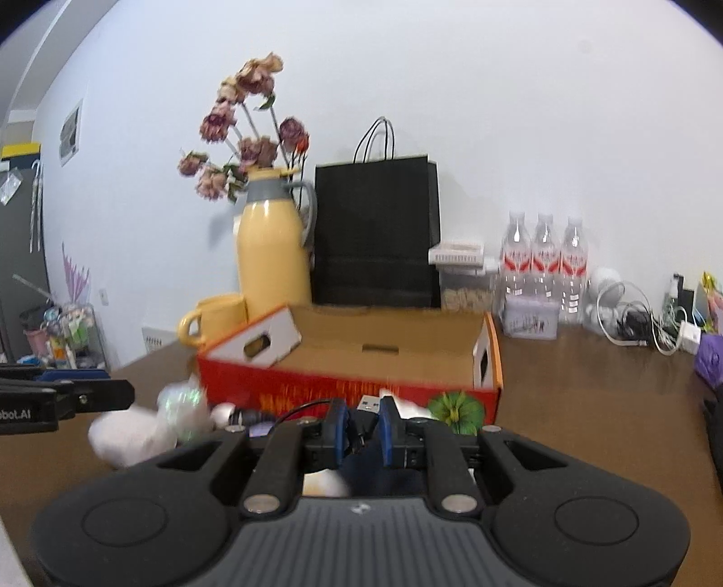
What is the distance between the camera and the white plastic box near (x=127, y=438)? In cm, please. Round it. It's about 24cm away.
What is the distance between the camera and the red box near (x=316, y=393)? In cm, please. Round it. It's about 31cm away.
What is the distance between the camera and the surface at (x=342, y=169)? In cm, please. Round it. It's about 64cm away.
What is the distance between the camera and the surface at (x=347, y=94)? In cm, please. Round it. It's about 66cm away.
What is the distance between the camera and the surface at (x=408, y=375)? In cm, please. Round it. It's about 45cm away.
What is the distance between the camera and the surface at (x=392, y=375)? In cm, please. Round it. It's about 45cm away.
